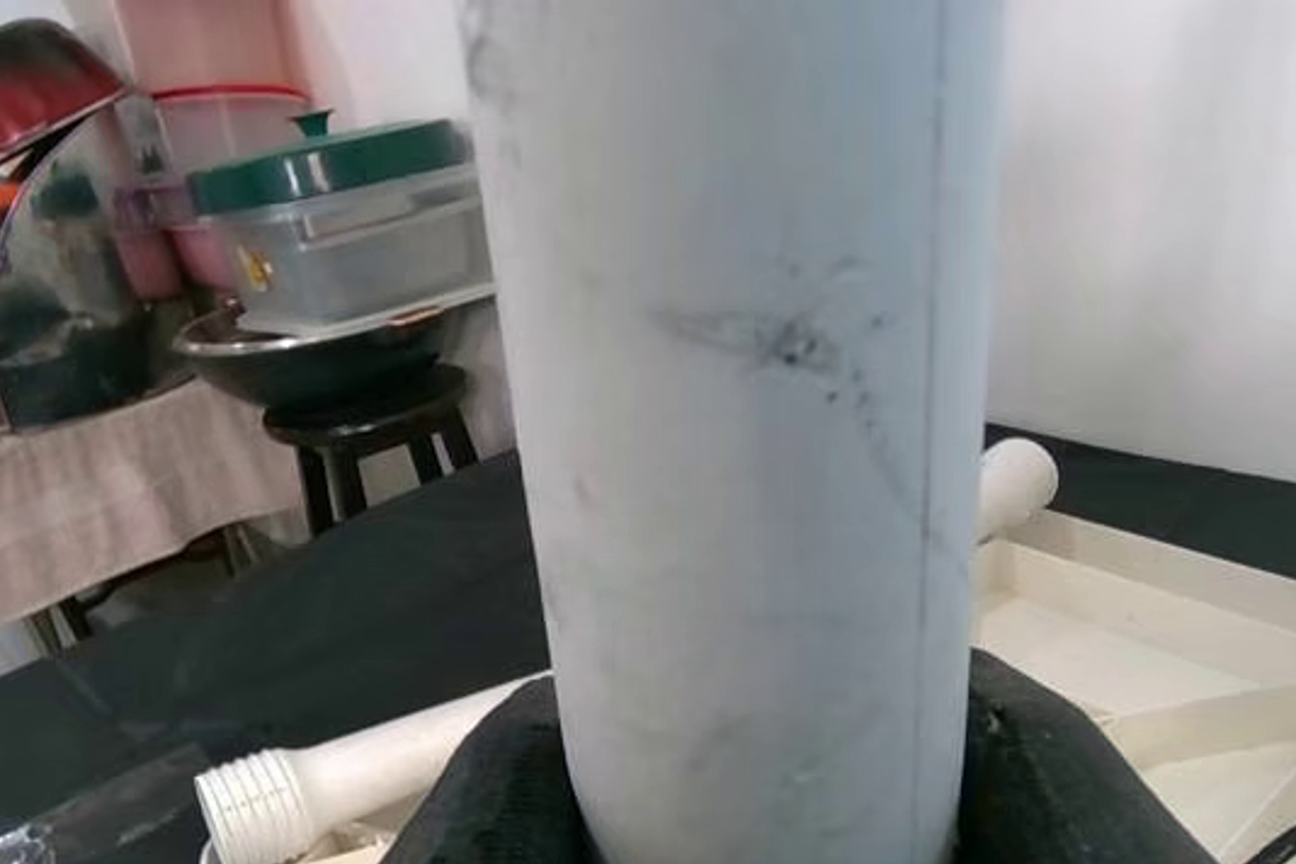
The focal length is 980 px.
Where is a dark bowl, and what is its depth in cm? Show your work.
Location: (265, 370)
Endpoints: (185, 357), (435, 360)
Span in pixels = sqrt((435 - 185)**2 + (360 - 357)**2) = 250 px
Real span ~ 24.3 cm
Depth = focal length * real span / span in pixels = 980 * 24.3 / 250 = 95.3 cm
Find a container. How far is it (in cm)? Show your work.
Location: (217, 122)
Endpoints: (163, 134), (306, 98)
Span in pixels = sqrt((306 - 163)**2 + (134 - 98)**2) = 147 px
Real span ~ 16.1 cm
Depth = focal length * real span / span in pixels = 980 * 16.1 / 147 = 107.3 cm
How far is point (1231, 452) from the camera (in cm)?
67.3
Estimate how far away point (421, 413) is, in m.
1.038
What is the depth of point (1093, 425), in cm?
74.2
